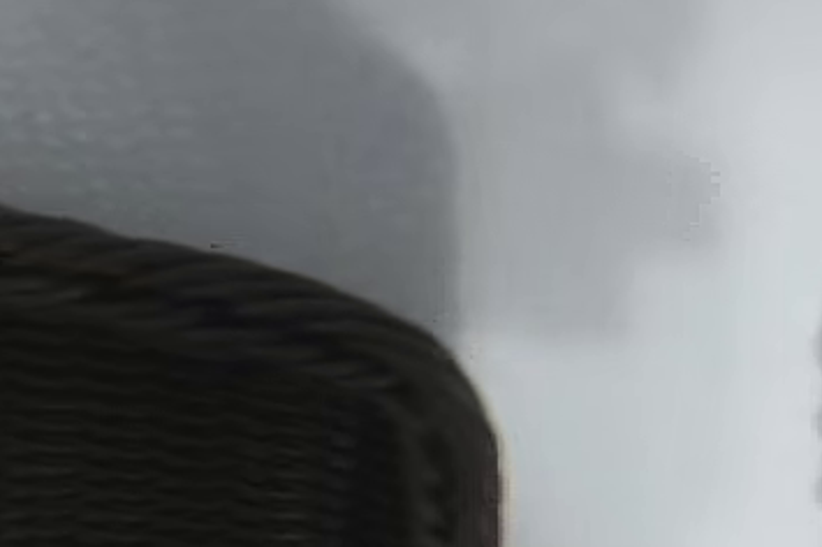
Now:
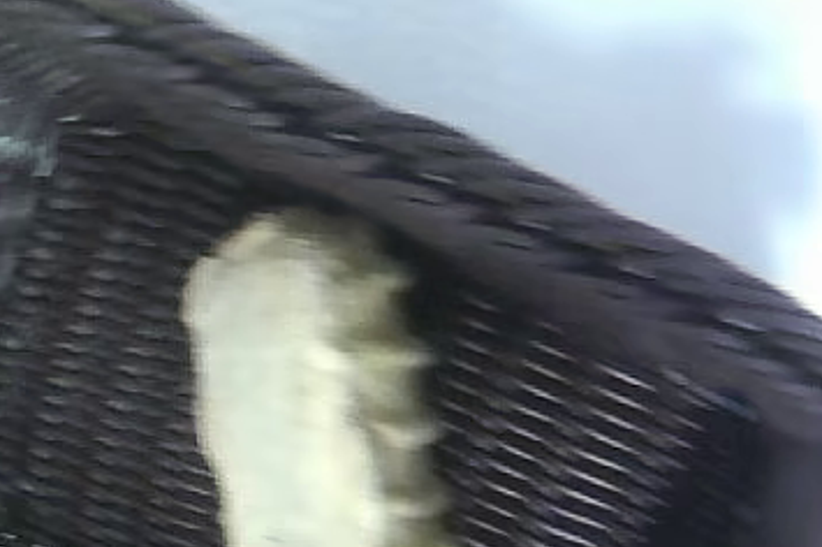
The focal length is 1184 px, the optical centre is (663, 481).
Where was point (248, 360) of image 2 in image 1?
out of view
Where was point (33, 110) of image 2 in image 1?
out of view
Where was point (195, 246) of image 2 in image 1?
out of view
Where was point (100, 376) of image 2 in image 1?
out of view
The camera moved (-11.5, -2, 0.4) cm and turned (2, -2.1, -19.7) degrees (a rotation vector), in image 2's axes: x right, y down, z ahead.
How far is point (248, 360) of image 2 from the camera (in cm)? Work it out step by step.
In image 1: out of view, so can't triangulate
Estimated depth ≈ 29.3 cm
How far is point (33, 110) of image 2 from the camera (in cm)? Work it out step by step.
In image 1: out of view, so can't triangulate
Estimated depth ≈ 31.9 cm
